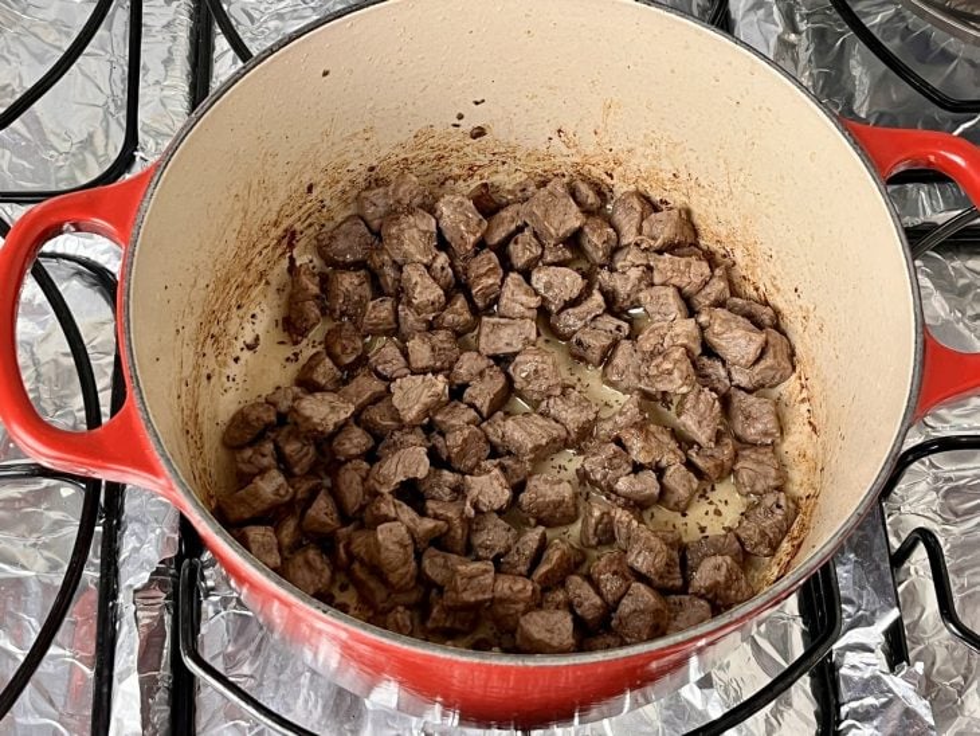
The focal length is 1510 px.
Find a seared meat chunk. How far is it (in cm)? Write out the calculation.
Location: (765, 524)
Edge pixels: (747, 551), (786, 494)
Size in the image = sqrt((786 - 747)^2 + (551 - 494)^2) = 69 px
True size ≈ 2.3 cm
Distance = focal length * true size / size in the image = 1510 * 2.3 / 69 = 50.3 cm
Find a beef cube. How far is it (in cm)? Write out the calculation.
Location: (302, 302)
Edge pixels: (297, 344), (305, 263)
Size in the image = sqrt((305 - 297)^2 + (344 - 263)^2) = 81 px
True size ≈ 2.9 cm
Distance = focal length * true size / size in the image = 1510 * 2.9 / 81 = 54.1 cm
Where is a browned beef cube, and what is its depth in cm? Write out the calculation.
Location: (732, 336)
Edge pixels: (700, 313), (757, 356)
Size in the image = sqrt((757 - 700)^2 + (356 - 313)^2) = 71 px
True size ≈ 2.5 cm
Distance = focal length * true size / size in the image = 1510 * 2.5 / 71 = 53.2 cm
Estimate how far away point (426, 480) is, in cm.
50.7
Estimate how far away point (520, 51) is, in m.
0.52
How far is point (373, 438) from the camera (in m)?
0.52
